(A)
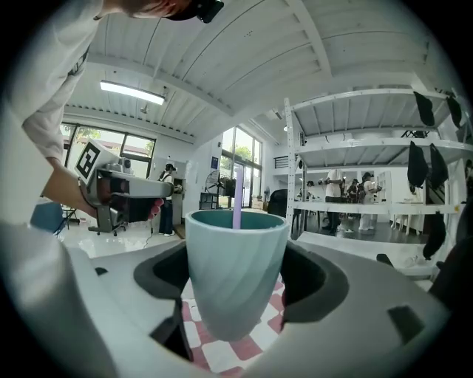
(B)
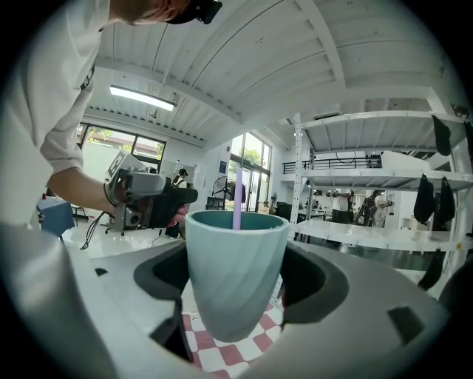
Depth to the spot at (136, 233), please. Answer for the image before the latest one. 6.2 feet.
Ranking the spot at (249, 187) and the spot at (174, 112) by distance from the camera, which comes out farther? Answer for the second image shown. The spot at (249, 187) is more distant.
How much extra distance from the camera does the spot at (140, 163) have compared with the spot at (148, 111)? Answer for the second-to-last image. I'd say 3.6 feet.
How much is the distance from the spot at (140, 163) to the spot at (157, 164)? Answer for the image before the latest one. Looks like 2.8 feet.
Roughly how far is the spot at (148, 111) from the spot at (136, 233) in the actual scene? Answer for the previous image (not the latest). approx 8.4 feet
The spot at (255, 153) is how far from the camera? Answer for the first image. Its depth is about 18.9 feet.
